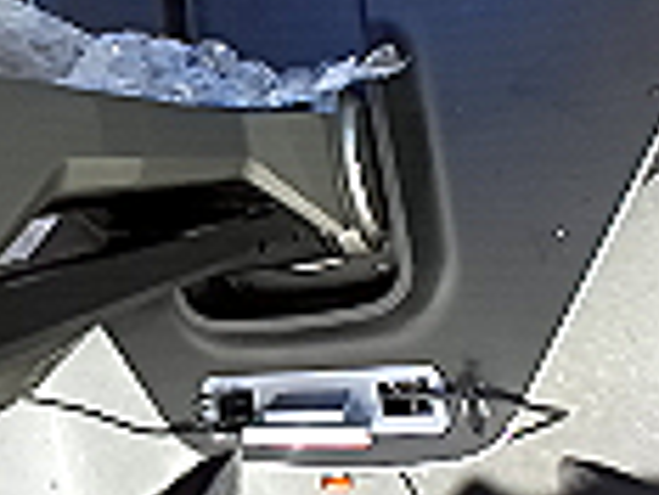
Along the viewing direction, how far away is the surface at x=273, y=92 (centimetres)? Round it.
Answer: roughly 32 cm
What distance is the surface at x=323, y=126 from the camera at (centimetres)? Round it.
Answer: roughly 31 cm
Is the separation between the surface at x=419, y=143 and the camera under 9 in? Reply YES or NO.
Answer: NO
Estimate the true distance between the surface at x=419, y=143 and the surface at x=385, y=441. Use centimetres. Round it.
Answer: roughly 23 cm
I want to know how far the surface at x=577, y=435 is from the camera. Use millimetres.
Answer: roughly 658 mm
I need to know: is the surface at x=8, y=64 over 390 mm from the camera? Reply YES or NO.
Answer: NO
